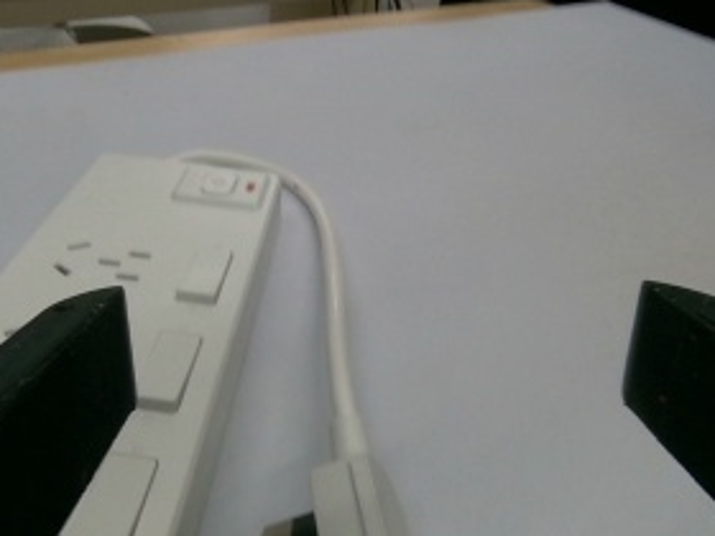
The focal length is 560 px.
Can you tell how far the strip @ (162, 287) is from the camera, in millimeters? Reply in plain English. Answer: The depth of the strip @ (162, 287) is 189 millimeters.
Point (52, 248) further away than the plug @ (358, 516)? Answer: yes
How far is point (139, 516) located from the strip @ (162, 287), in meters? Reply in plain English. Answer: The actual distance between point (139, 516) and the strip @ (162, 287) is close to 0.083 meters.
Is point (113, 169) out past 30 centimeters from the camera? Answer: no
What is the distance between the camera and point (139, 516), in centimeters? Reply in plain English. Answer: Point (139, 516) appears at a camera distance of 12.8 centimeters.
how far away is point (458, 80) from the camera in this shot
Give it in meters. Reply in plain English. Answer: Seen from the camera, point (458, 80) lies at a depth of 0.440 meters.
